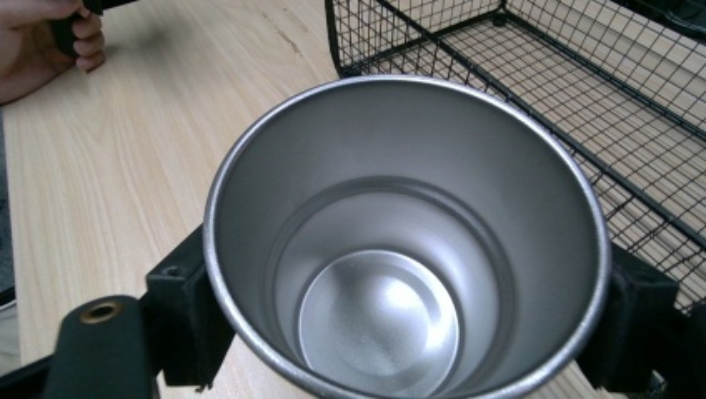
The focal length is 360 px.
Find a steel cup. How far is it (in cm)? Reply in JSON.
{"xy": [400, 250], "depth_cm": 11.5}
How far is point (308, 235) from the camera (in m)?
0.103
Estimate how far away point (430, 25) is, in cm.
37.8
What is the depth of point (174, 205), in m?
0.262
